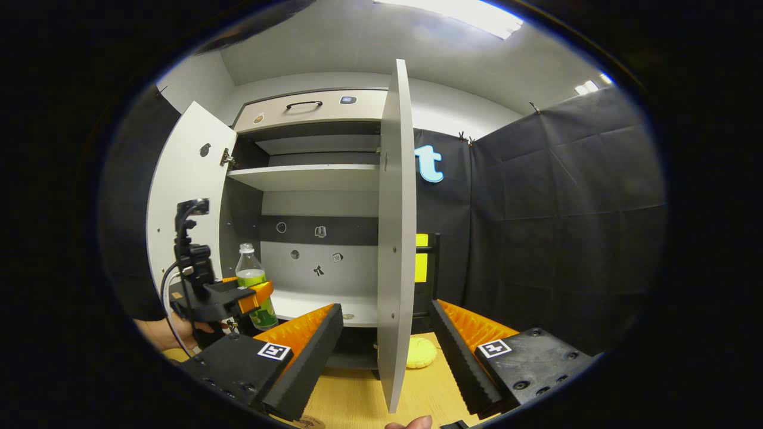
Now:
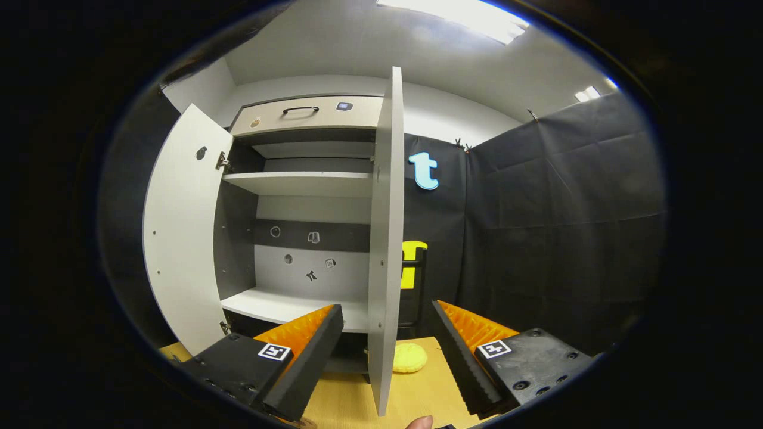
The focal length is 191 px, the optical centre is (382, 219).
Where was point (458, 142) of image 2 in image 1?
[461, 135]
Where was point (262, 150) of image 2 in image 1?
[266, 146]
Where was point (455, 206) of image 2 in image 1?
[461, 198]
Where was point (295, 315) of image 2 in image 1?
[300, 313]
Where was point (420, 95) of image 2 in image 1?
[422, 89]
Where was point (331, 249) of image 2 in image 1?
[338, 244]
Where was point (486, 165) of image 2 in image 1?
[490, 157]
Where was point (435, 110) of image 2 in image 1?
[437, 104]
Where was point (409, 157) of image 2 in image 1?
[414, 149]
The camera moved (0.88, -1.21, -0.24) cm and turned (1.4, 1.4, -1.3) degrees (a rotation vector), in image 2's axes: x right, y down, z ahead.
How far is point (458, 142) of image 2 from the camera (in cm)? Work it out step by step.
Match in image 1: (461, 135)
Lens distortion: too large to triangulate
Depth ≈ 123.8 cm
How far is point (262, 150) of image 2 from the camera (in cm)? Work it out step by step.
Match in image 1: (266, 146)
Lens distortion: too large to triangulate
Depth ≈ 58.5 cm
